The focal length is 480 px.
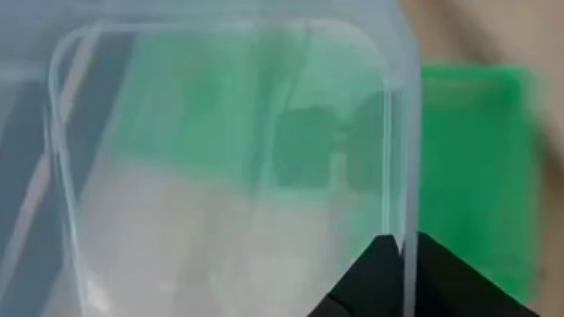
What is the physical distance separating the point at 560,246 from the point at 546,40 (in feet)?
0.486

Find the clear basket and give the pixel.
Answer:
[398, 198]

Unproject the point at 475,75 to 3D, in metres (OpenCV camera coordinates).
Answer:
(0.130, -0.056, 0.309)

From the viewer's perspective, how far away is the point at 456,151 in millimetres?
347

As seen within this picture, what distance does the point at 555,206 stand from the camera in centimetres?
32.9

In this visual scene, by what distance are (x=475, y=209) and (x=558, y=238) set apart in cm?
6.5

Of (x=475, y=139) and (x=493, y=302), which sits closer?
(x=493, y=302)

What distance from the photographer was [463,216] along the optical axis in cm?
34.0

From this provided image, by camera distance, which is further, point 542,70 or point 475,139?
point 475,139

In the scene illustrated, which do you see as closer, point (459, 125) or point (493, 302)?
point (493, 302)

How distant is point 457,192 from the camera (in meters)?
0.343

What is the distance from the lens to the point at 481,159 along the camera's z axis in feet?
1.121

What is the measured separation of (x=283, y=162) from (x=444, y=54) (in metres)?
0.170

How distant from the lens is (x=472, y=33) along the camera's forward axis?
1.066ft

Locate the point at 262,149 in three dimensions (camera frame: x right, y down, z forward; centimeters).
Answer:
(-1.0, -0.5, 29.5)

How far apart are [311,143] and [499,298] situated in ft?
0.714

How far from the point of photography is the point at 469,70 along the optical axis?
0.309 meters

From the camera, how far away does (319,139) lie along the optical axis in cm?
28.2
